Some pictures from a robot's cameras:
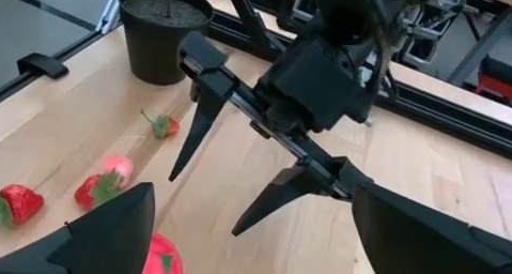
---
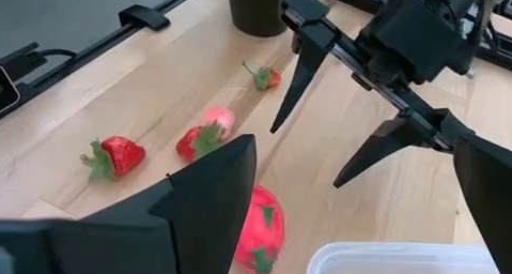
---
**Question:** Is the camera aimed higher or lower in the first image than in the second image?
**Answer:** Higher.

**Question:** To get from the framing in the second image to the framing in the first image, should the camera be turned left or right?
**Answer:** Right.

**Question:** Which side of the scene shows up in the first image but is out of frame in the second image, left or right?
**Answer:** Right.

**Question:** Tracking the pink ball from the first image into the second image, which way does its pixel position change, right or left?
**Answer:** Right.

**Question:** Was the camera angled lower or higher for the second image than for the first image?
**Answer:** Lower.

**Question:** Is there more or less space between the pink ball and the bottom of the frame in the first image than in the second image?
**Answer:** Less.

